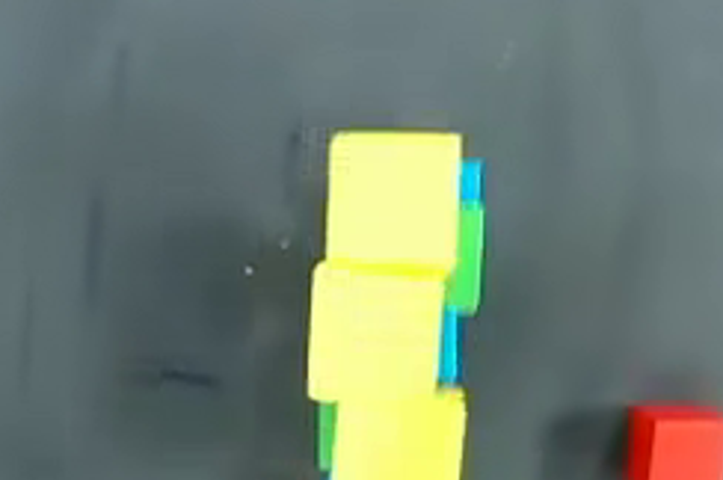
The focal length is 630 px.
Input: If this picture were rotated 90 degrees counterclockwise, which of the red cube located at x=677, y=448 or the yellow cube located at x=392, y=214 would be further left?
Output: the yellow cube
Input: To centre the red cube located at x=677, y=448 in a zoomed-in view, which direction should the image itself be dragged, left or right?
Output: left
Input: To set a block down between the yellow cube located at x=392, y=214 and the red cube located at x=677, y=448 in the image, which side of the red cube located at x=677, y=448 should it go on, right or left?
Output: left
